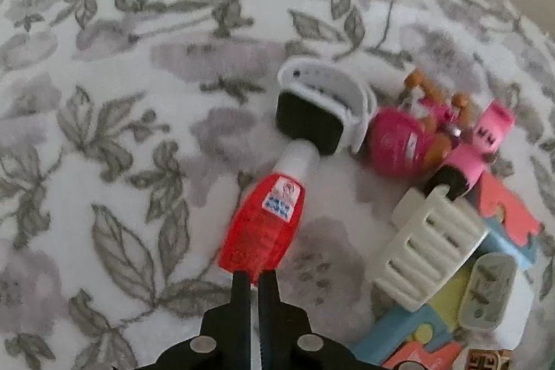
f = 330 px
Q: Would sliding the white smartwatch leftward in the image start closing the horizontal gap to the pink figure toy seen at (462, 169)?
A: no
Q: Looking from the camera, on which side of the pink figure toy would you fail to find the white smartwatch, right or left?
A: right
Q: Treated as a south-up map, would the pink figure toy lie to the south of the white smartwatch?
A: no
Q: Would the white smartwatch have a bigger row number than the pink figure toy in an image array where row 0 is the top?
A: no
